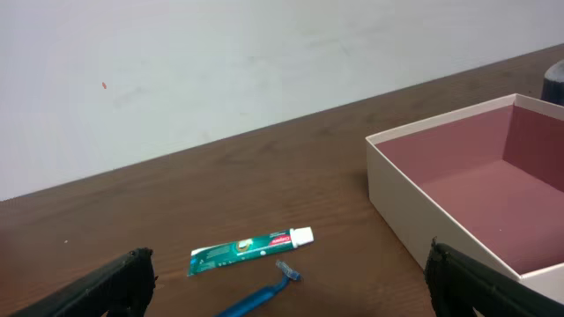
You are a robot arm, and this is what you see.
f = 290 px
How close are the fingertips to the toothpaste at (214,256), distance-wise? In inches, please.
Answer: Approx. 10 inches.
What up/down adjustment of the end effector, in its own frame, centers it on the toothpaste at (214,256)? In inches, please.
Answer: Down 7 inches.
